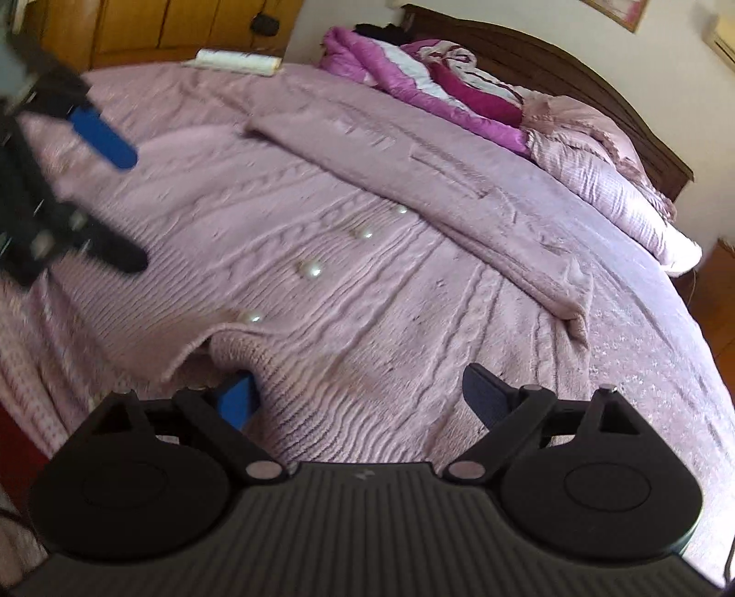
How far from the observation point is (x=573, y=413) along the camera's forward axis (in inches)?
3.07

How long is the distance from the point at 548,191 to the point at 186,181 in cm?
90.2

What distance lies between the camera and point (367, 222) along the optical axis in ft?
0.947

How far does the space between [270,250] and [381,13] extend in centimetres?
250.8

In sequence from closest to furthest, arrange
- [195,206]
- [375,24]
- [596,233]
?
[195,206]
[596,233]
[375,24]

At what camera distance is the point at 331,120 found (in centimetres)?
48.2

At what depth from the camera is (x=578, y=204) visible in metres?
0.911

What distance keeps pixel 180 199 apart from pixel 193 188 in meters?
0.019

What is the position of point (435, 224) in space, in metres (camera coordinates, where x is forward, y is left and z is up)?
(0.331, -0.069, 0.064)

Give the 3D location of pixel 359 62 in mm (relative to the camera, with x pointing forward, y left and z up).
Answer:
(1165, 24, 908)

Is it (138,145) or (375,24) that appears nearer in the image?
(138,145)

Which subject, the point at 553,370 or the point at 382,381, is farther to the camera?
the point at 553,370

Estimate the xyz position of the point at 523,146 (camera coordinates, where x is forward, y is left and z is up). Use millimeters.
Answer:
(1066, -567, 512)

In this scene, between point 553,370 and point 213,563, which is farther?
point 553,370

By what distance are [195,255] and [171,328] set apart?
0.059 m

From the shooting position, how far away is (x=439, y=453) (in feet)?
0.521

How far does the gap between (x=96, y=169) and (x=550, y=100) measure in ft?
5.860

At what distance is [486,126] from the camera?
1.073 meters

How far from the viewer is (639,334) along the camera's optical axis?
36.9cm

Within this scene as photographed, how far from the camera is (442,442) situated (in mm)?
165

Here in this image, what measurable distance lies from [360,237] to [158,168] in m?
0.184

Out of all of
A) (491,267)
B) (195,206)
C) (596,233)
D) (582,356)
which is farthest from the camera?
(596,233)

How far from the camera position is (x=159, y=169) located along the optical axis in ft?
0.784
